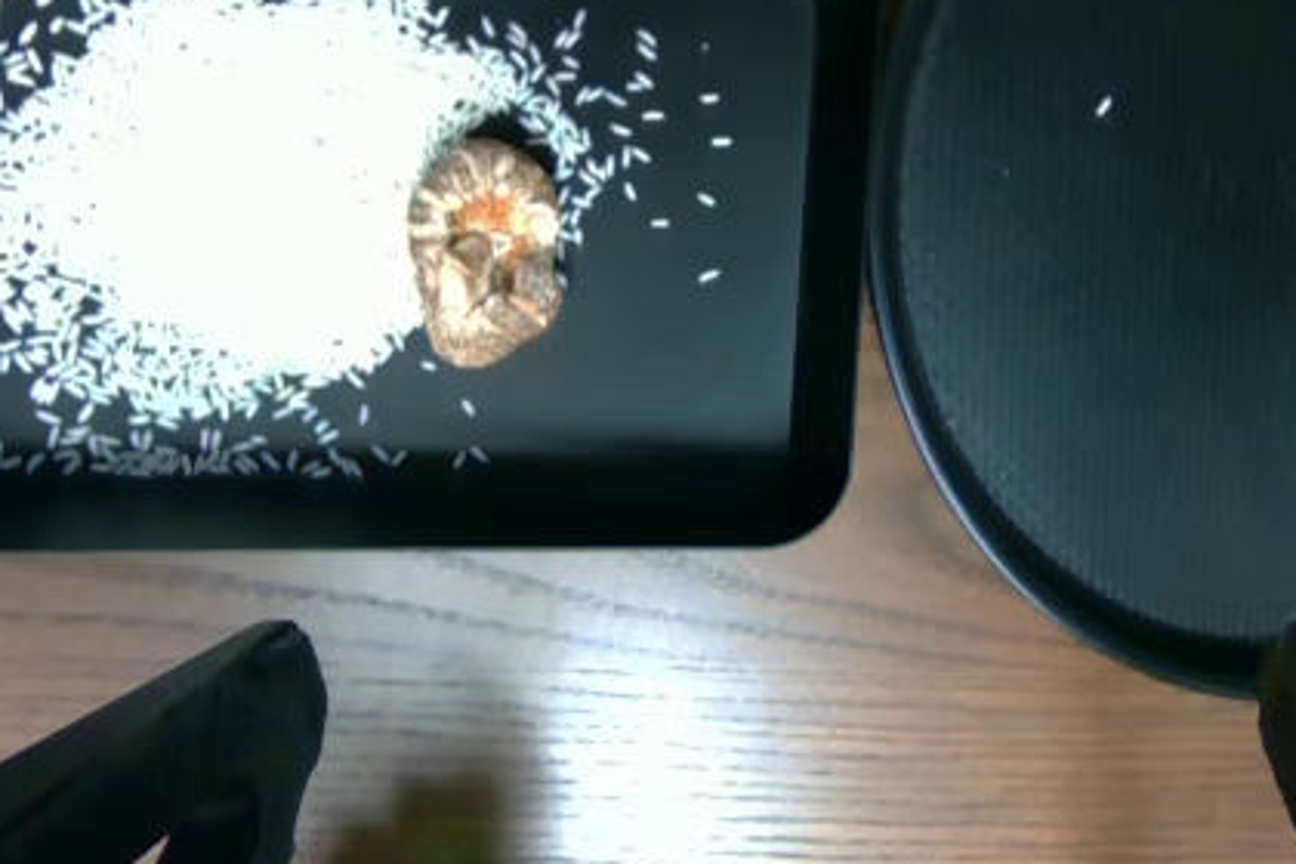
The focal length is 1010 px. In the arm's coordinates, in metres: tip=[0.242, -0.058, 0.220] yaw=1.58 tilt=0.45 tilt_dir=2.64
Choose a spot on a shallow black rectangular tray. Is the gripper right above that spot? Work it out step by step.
Shallow black rectangular tray: pixel (668, 418)
Where the gripper would land: (625, 371)
Offset right in the picture: about 0.014 m
Offset up in the picture: about -0.016 m
Picture right, in the arm's axes = (cos(yaw), sin(yaw)) = (cos(1.58), sin(1.58)) = (-0.009, 1.000)
Picture up, in the arm's axes = (-sin(yaw), cos(yaw)) = (-1.000, -0.009)
Move = offset right * picture right + offset up * picture up = 0.014 * (-0.009, 1.000) + (-0.016) * (-1.000, -0.009) = (0.016, 0.014) m
Target = tip + move = (0.242, -0.058) + (0.016, 0.014) = (0.258, -0.044) m
Distance to move = sqrt(0.016^2 + 0.014^2) = 0.021 m
Lined up (within 0.02 m)? 0.021 >= 0.02, so no
